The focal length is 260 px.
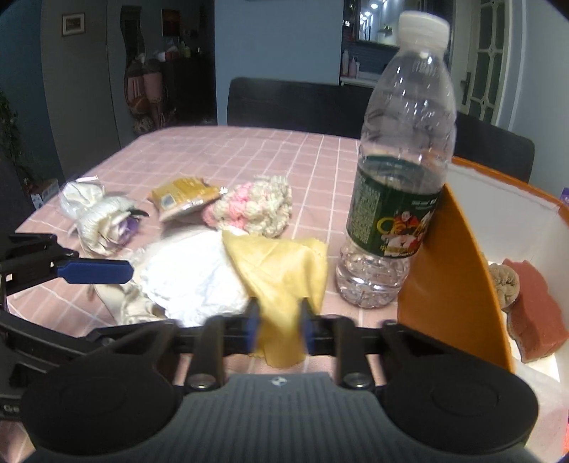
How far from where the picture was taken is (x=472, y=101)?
125.3 centimetres

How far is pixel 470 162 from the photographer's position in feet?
0.703

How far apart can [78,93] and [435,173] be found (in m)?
2.664

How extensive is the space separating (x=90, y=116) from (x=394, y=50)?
2.819m

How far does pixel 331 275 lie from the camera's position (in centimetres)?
24.8

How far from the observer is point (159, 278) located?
0.684ft

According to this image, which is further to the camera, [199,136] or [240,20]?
[240,20]

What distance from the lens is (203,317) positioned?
0.542ft

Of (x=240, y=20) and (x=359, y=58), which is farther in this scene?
(x=359, y=58)

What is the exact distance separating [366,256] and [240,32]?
201.9cm

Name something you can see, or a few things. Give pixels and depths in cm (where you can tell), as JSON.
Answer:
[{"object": "yellow snack packet", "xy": [185, 199], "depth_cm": 27.5}, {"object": "pink checked tablecloth", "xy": [228, 156], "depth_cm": 47.9}, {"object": "yellow cloth", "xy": [281, 271], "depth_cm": 18.5}, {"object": "brick-red sponge", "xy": [533, 306]}, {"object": "clear plastic bottle", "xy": [402, 171]}]

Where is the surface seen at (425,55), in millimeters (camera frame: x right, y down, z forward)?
(82, -105, 108)

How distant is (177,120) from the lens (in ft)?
8.800

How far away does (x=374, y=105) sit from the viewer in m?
0.144

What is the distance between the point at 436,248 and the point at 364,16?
8.084 ft

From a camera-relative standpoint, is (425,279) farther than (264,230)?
No

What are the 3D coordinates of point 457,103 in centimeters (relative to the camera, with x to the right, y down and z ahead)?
(126.2, -97.2, 141.5)

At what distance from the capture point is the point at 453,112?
120 mm
